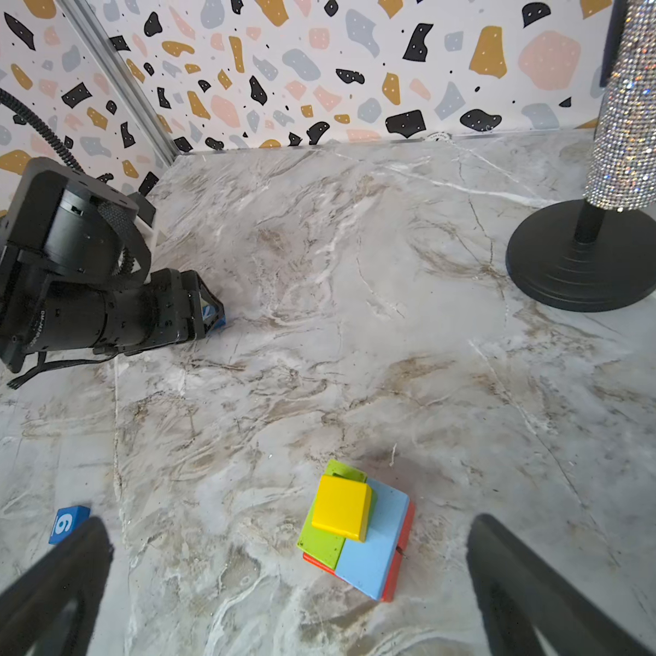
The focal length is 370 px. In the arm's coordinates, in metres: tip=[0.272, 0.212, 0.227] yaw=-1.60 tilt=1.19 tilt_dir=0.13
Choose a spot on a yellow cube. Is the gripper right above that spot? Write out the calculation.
Yellow cube: pixel (343, 497)
Going straight down, the gripper lands at: (404, 606)
Offset right in the image ~ -0.016 m
Offset up in the image ~ 0.046 m
Image right, in the arm's axes = (cos(yaw), sin(yaw)) = (cos(-1.60), sin(-1.60)) = (-0.029, -1.000)
Image up, in the arm's axes = (-sin(yaw), cos(yaw)) = (1.000, -0.029)
Move = offset right * image right + offset up * image up = -0.016 * (-0.029, -1.000) + 0.046 * (1.000, -0.029) = (0.046, 0.015) m
Target = tip + move = (0.272, 0.212) + (0.046, 0.015) = (0.318, 0.227) m
Distance to move = sqrt(0.046**2 + 0.015**2) = 0.048 m
Lined up (within 0.02 m)? 0.048 >= 0.02, so no
